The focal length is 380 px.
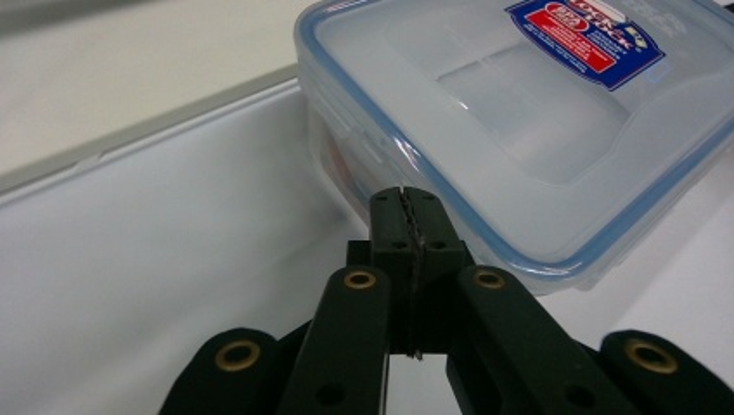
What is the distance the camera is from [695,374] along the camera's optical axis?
0.177ft

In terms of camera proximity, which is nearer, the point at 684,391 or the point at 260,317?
the point at 684,391

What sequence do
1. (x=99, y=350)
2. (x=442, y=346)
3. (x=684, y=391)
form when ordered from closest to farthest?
(x=684, y=391), (x=442, y=346), (x=99, y=350)

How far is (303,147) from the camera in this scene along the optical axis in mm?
183

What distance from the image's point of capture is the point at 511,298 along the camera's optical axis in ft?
0.23

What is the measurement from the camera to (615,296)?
0.17m

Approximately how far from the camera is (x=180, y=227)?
0.15 metres

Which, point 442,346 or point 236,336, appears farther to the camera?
point 442,346

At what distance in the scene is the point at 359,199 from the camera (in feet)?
0.54

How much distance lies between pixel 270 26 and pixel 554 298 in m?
0.20

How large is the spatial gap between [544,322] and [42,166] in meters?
0.18

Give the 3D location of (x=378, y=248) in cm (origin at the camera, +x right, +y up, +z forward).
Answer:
(0.2, -0.9, 8.0)

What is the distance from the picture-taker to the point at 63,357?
126 mm

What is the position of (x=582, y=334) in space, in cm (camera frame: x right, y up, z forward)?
(9.0, -5.3, 15.5)

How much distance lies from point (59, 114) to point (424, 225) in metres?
0.17

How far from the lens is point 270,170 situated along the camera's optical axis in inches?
6.85

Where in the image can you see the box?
[520,121]

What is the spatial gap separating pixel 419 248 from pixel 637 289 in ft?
0.48
